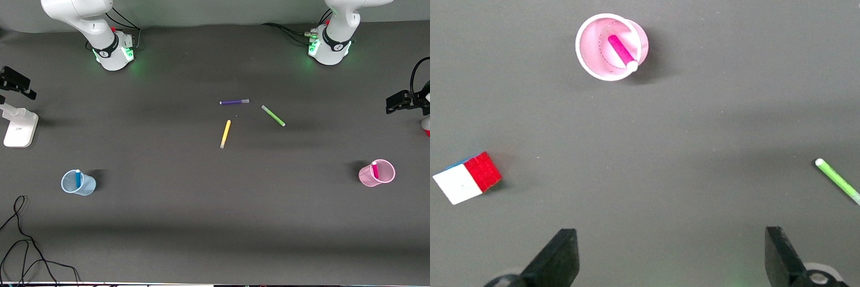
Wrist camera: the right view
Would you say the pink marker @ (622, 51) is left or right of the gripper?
left
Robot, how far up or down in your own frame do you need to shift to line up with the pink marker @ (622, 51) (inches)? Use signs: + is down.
-5.8
